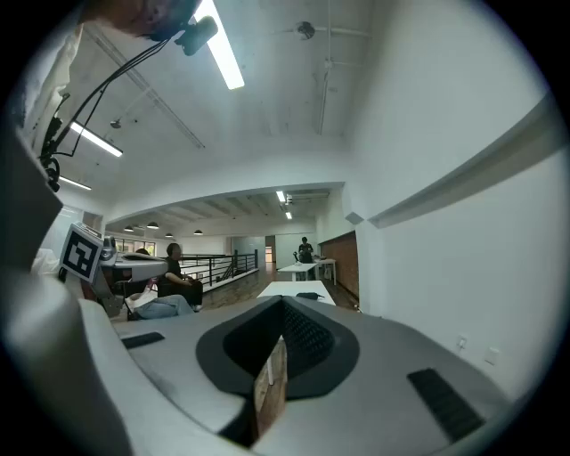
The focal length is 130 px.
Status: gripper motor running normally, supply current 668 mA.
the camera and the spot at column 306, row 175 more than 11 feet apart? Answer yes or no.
No.
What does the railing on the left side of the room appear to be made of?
Dark-coloured metal
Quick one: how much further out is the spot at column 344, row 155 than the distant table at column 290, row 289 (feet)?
About 2.1 feet.
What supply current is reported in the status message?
The reported supply current is 668 mA.
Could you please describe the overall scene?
The scene is a spacious indoor room with white walls, long ceiling lights and a dark railing, seen through a fisheye lens. A grey device with a dark recess fills the foreground, and a black-and-white square marker is visible on the left. Beyond it are white tables, a person seated on the left and another person farther back.
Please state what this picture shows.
The picture shows a wide-angle view from a gripper in a large white-walled room with tables, a railing and people in the background.
